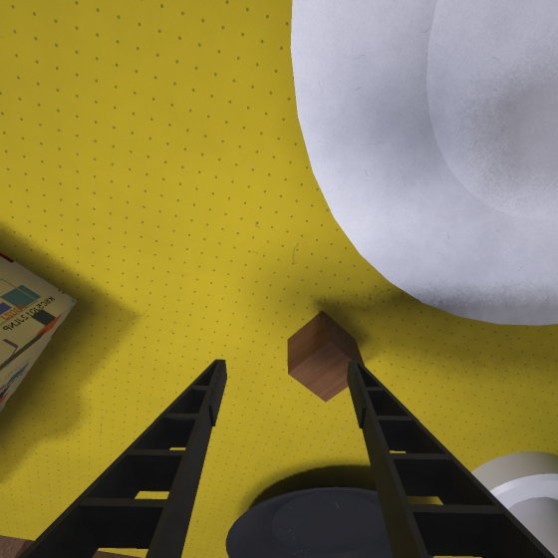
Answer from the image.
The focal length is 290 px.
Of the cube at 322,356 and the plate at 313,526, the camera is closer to the cube.
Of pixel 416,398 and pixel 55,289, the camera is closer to pixel 55,289.
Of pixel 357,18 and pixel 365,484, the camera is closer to pixel 357,18.
